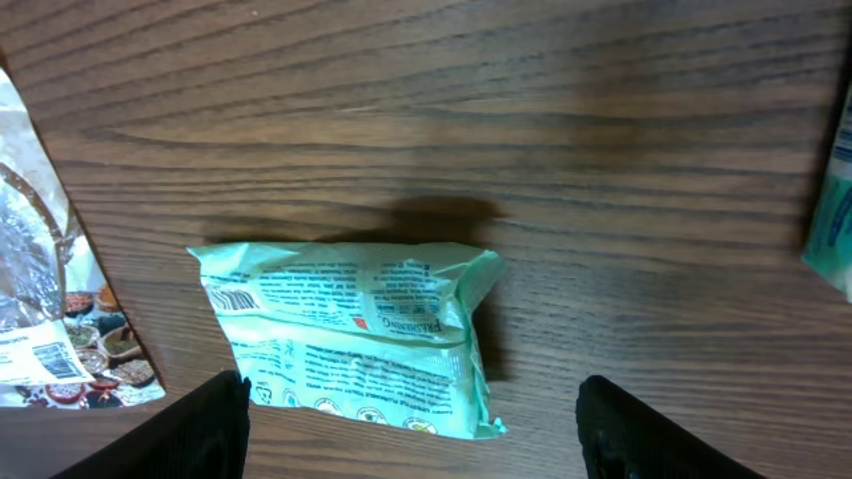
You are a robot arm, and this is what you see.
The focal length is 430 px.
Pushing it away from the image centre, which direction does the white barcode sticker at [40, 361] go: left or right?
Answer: left
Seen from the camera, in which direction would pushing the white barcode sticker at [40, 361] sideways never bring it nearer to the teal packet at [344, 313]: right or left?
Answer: left
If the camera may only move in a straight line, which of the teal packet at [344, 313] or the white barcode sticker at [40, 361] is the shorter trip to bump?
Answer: the teal packet
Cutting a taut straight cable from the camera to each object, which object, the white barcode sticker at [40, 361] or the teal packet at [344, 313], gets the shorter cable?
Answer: the teal packet
